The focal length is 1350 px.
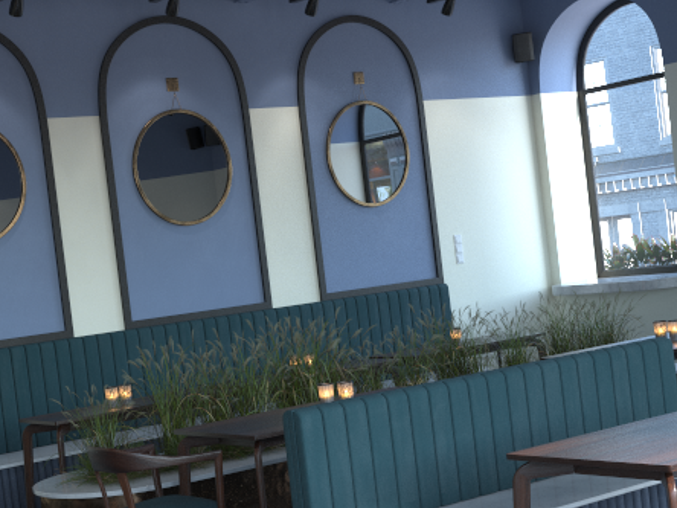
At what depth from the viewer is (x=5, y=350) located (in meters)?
8.84

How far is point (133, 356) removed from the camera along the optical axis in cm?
945

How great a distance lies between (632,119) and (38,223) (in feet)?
18.1

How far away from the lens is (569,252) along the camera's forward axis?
12.3 metres

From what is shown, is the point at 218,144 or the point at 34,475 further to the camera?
the point at 218,144

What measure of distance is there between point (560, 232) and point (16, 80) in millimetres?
5273

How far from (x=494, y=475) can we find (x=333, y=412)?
0.90 m

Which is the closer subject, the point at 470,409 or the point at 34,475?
the point at 470,409

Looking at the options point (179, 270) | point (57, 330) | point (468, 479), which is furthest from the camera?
point (179, 270)

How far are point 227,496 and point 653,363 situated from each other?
2.23m

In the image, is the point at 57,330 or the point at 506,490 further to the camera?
the point at 57,330

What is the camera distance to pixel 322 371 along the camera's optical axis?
26.8 feet

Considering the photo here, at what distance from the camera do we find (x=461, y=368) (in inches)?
344

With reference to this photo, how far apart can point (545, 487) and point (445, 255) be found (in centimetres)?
583

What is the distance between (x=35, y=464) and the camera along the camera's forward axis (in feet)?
27.5

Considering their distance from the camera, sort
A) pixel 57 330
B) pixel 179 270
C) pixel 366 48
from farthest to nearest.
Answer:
pixel 366 48, pixel 179 270, pixel 57 330

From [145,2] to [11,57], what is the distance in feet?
3.90

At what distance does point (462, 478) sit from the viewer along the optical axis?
5.62 m

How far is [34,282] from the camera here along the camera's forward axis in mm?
9092

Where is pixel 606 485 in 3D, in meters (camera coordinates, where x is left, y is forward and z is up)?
(-1.09, 5.65, -0.95)

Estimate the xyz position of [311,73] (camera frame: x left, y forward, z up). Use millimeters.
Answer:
(217, 10741, 1412)

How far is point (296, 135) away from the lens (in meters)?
10.6

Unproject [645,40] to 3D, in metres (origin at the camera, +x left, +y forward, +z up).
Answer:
(-2.57, 11.90, 1.80)
